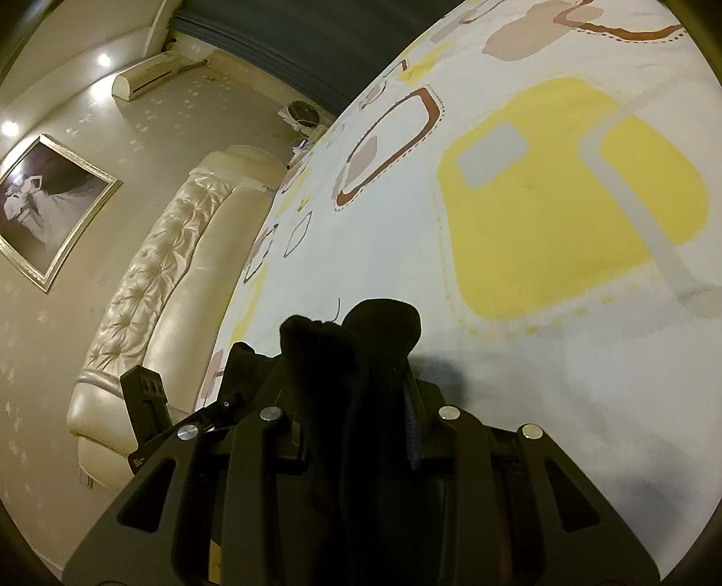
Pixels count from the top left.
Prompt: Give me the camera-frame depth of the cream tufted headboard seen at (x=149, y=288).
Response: 38.5 in

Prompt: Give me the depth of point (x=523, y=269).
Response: 5.1 in

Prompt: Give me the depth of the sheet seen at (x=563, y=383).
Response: 3.5 in

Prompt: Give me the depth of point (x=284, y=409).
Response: 3.2 in

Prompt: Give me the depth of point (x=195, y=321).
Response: 39.4 in

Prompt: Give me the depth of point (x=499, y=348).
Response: 4.8 in

